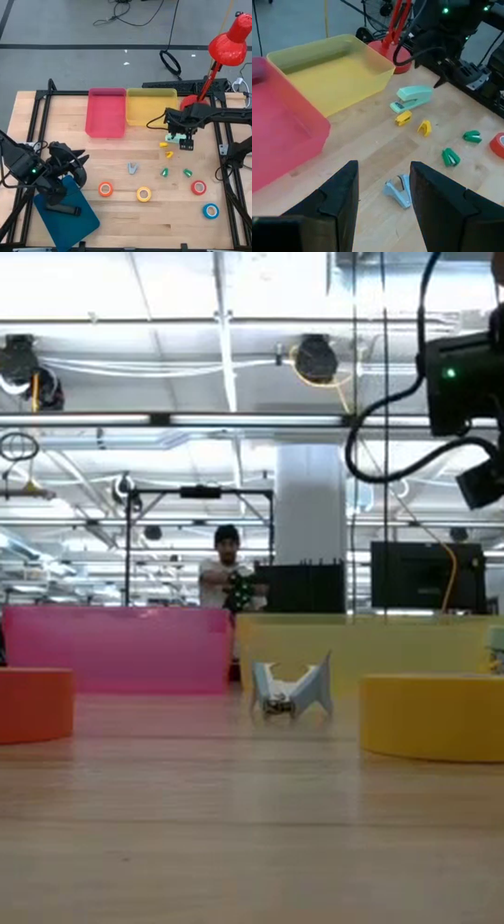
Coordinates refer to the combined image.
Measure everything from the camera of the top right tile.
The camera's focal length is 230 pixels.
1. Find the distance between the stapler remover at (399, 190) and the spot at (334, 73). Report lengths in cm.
About 35.8 cm
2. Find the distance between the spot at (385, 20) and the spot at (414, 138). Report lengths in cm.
About 251.7 cm
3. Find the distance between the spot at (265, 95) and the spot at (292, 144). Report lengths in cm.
About 15.0 cm
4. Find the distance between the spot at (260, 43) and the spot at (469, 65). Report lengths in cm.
About 219.8 cm
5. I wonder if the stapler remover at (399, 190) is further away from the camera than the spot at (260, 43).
No
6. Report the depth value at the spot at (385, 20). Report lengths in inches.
About 105.7 in
